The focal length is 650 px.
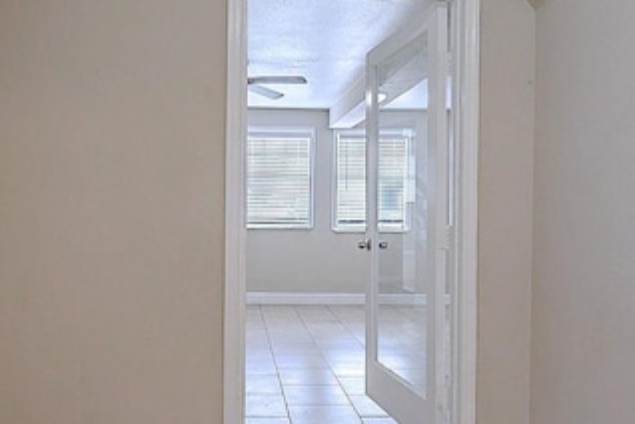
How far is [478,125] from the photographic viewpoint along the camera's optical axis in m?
2.79

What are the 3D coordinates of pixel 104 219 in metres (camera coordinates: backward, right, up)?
(-2.59, -0.88, -0.03)

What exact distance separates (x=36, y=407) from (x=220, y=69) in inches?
62.5

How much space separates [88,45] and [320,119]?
580 cm

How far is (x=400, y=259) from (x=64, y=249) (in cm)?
173

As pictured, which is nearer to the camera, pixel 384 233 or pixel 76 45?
pixel 76 45

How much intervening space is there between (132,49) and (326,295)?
589cm

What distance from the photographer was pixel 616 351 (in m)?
2.25

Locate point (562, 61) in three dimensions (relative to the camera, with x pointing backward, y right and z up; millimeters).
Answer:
(-2599, 911, 573)

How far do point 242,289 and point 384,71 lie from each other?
1.63 metres

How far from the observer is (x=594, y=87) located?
2381 millimetres

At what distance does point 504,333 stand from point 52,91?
212 cm

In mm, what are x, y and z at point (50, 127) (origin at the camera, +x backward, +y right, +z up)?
(-2550, -1098, 349)

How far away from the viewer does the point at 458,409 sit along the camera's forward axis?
283 centimetres

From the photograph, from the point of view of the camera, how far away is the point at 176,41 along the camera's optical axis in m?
2.63

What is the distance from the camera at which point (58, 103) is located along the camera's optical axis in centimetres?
255

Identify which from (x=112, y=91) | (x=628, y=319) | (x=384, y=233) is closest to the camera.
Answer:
(x=628, y=319)

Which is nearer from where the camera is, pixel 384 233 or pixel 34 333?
pixel 34 333

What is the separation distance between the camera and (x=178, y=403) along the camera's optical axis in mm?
2646

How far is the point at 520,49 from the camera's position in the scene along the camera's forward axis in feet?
9.24

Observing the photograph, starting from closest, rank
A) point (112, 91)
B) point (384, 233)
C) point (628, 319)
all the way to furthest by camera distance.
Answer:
point (628, 319) → point (112, 91) → point (384, 233)

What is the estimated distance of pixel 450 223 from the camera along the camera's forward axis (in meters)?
2.89

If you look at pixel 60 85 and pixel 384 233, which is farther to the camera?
pixel 384 233
